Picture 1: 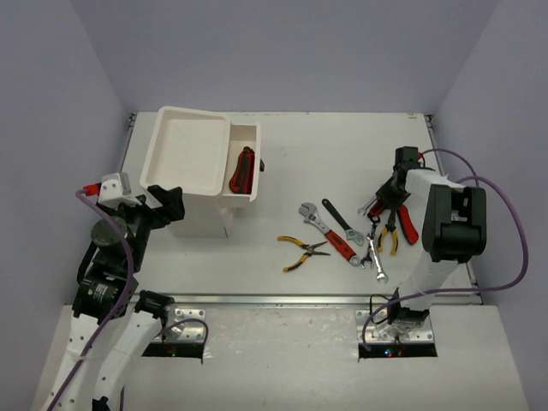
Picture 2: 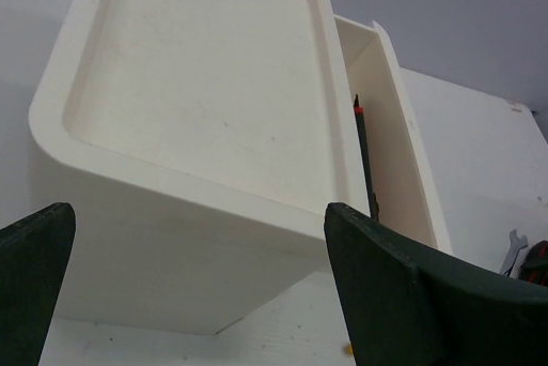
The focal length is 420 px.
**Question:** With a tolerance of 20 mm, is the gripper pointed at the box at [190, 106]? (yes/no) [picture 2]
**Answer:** no

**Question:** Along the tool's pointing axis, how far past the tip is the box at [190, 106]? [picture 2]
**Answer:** approx. 105 mm

